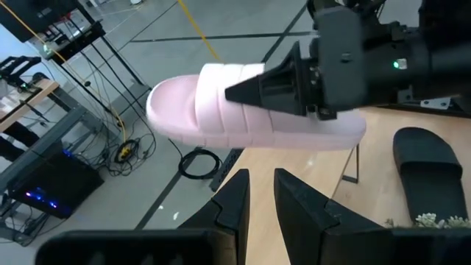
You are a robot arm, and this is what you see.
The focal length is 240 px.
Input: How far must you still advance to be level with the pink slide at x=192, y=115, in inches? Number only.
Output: 5.6
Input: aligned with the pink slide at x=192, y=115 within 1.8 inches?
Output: No
